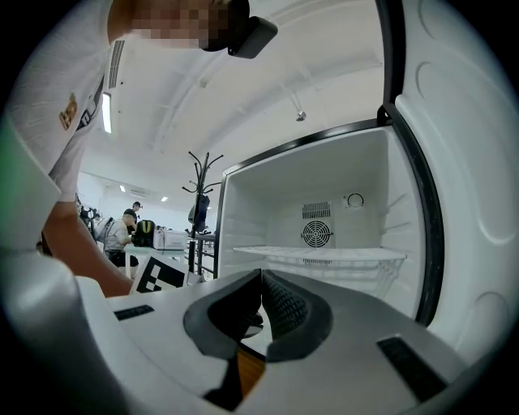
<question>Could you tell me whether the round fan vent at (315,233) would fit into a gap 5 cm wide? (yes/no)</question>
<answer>No.</answer>
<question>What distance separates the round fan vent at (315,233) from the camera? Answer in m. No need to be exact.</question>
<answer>About 0.35 m from the camera.</answer>
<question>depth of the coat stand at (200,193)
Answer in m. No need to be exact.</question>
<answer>It's roughly 0.97 m from the lens.</answer>
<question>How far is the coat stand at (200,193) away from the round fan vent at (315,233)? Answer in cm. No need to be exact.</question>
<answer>They're about 93 cm apart.</answer>
